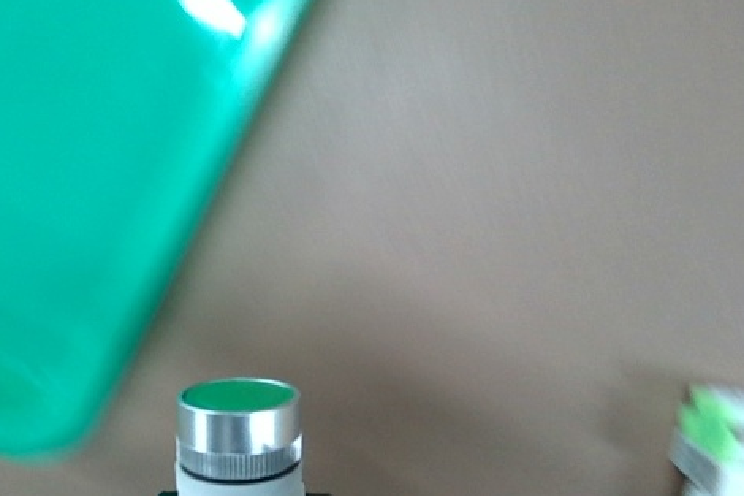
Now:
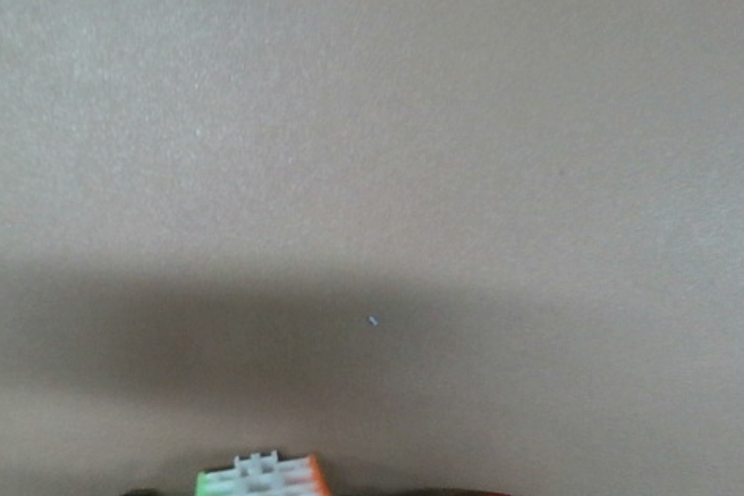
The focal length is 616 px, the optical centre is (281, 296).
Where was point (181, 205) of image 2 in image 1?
out of view
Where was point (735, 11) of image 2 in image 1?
out of view
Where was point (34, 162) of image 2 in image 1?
[678, 158]
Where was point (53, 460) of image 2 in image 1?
[601, 335]
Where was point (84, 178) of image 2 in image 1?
[703, 176]
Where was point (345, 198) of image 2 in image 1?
out of view
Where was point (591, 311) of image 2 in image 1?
out of view
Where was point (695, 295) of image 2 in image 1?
out of view
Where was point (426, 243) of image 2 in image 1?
out of view
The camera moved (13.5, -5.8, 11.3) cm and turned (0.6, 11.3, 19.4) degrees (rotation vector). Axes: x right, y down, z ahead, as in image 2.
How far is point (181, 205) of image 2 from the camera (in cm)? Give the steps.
Same point in image 1: out of view, so can't triangulate
Estimated depth ≈ 14.6 cm
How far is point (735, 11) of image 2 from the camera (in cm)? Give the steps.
Same point in image 1: out of view, so can't triangulate
Estimated depth ≈ 15.4 cm
